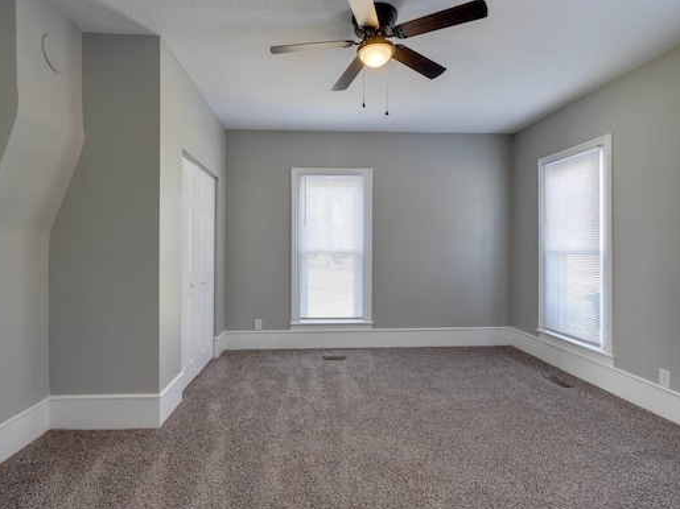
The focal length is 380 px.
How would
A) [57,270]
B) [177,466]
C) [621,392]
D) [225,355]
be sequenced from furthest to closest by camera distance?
[225,355]
[621,392]
[57,270]
[177,466]

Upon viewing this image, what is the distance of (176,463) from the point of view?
2.05m

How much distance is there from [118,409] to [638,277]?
3.92 metres

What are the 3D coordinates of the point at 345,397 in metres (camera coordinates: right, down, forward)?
(0.03, 1.15, 3.04)

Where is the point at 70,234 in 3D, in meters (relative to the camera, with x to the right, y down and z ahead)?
(-1.78, -0.13, 2.43)

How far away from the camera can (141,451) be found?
2.18 m

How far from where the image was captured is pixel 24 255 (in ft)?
7.27

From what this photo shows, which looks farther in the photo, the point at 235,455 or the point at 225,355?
the point at 225,355

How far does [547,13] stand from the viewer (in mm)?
2344

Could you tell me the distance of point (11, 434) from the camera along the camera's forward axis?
2.09 m

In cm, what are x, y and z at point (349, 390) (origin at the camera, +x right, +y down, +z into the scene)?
(7, 115, 318)

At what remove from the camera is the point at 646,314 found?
9.73 ft

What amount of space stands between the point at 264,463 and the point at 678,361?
9.36 ft

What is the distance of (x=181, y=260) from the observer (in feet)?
9.86

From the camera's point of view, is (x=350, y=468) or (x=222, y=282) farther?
(x=222, y=282)

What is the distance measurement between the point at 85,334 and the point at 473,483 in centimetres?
250

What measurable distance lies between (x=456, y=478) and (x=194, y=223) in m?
2.82

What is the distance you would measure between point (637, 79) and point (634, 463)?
2733 mm

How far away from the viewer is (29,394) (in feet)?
7.41

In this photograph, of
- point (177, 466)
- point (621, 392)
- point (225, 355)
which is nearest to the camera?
point (177, 466)

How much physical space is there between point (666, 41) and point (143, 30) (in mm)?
3490

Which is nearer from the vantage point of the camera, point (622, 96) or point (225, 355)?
point (622, 96)

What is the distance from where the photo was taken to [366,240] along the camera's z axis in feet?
15.0
